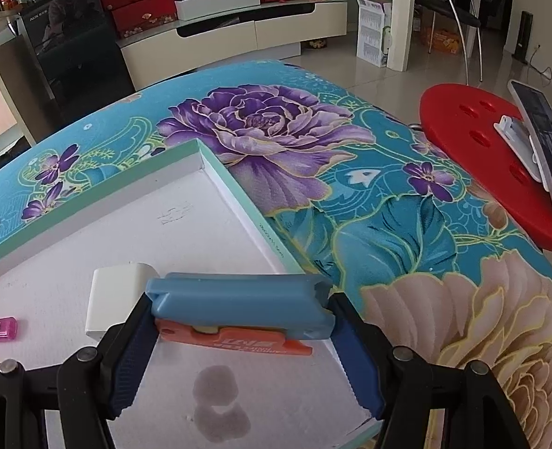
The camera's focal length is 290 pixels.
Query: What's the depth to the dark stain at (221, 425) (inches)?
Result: 4.7 in.
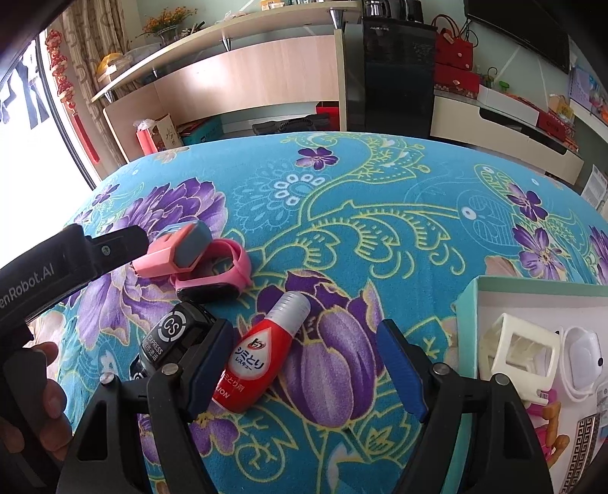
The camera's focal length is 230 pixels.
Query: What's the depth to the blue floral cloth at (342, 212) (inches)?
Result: 6.9 in.
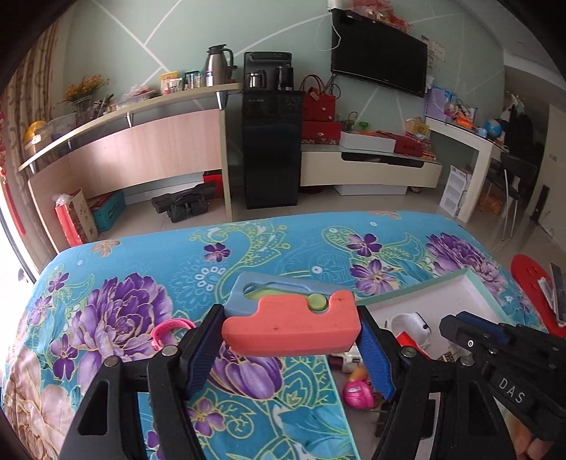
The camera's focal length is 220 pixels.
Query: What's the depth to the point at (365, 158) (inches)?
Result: 51.3 in.
